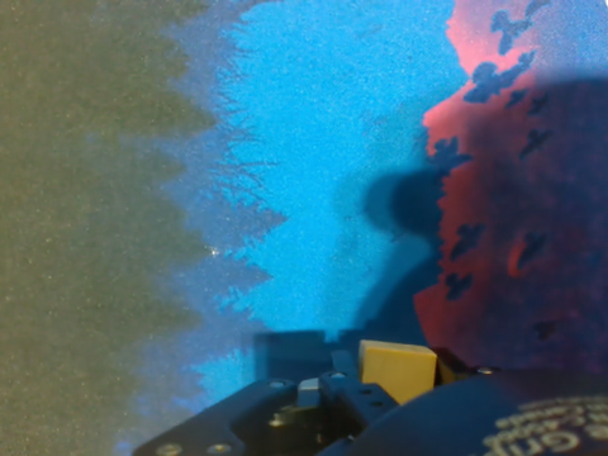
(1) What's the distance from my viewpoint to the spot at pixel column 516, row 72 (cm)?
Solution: 24.3 centimetres
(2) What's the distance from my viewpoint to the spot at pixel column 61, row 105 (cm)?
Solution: 23.4 centimetres
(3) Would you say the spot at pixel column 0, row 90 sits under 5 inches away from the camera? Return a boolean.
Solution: false
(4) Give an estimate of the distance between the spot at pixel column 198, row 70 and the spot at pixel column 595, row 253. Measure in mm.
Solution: 183 millimetres
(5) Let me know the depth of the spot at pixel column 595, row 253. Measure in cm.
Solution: 24.3 centimetres
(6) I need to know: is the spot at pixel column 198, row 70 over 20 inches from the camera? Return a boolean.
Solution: false
